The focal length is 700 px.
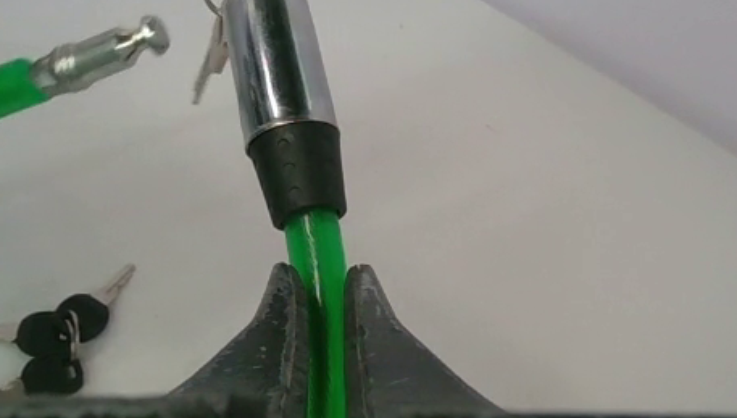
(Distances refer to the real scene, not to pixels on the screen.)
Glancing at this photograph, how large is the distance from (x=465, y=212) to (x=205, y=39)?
23.5 centimetres

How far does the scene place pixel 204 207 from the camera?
0.382 metres

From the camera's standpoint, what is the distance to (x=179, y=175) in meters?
0.396

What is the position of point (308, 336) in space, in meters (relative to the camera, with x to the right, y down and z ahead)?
(-0.009, 0.019, 0.102)

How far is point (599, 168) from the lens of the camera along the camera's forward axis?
0.512 metres

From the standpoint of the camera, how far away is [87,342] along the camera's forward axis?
0.300 meters

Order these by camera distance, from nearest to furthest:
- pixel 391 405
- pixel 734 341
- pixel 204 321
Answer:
pixel 391 405 < pixel 204 321 < pixel 734 341

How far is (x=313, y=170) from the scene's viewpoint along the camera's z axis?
0.477ft

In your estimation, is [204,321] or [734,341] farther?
[734,341]

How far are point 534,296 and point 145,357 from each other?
0.214m

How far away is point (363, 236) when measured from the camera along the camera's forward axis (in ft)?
1.301

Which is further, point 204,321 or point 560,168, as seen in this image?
point 560,168

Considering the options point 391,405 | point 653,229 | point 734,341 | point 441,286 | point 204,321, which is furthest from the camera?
point 653,229

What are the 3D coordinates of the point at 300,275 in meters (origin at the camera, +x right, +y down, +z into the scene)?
(-0.014, 0.013, 0.137)

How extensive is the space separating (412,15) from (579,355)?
1.203 ft

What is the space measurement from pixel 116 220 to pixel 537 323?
0.760ft

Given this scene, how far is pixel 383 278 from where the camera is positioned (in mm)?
376

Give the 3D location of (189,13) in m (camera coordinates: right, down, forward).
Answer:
(-0.141, -0.153, 0.535)

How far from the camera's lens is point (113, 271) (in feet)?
1.095

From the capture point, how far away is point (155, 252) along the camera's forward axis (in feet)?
1.147

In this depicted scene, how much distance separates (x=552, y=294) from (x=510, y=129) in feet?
0.530

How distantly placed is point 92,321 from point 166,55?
24.4 cm

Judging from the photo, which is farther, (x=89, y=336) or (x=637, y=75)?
(x=637, y=75)
